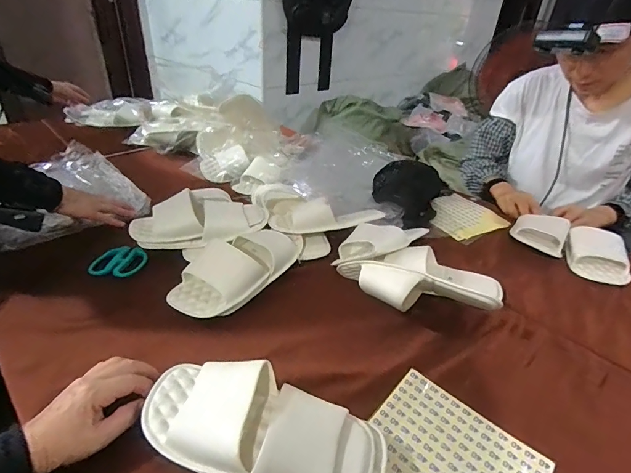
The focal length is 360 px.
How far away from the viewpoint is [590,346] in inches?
21.44

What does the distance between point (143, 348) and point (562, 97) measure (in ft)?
3.495

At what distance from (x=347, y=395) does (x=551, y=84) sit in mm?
938

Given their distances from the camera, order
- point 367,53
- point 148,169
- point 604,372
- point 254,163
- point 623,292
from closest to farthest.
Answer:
point 604,372, point 623,292, point 254,163, point 148,169, point 367,53

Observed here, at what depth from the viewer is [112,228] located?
2.513 feet

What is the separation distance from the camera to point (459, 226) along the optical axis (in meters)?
0.815

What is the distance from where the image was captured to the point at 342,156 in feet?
3.309

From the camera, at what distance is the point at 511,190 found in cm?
92.3

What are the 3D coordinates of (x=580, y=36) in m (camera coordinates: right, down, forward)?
(0.477, -0.360, 0.654)

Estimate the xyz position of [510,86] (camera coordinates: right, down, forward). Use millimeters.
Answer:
(539, -415, 1004)

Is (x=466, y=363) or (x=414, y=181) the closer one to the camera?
(x=466, y=363)

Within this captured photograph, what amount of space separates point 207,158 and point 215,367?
70.9 centimetres

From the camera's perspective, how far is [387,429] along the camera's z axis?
403 mm

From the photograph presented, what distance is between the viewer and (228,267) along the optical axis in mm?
563

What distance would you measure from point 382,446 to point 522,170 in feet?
3.024

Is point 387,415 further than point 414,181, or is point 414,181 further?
point 414,181

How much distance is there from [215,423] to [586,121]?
3.392ft

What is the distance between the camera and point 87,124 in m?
1.268

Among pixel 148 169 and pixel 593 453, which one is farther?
pixel 148 169

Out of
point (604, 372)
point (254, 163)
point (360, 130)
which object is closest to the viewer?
point (604, 372)

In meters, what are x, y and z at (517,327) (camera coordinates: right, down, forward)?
(0.312, 0.141, 0.560)

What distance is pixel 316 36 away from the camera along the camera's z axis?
2027 mm

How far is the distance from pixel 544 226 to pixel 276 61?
5.567 ft
